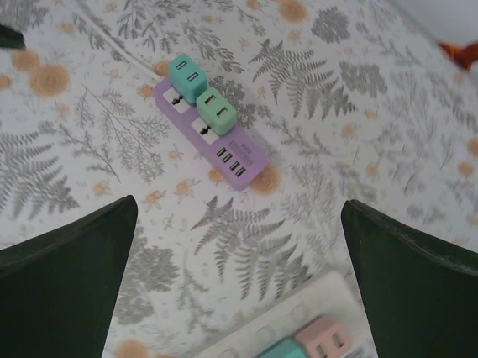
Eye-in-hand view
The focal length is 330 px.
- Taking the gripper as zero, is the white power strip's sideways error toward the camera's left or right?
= right
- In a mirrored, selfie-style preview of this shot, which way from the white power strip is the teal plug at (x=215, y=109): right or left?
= right
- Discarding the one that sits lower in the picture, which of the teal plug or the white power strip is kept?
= the teal plug
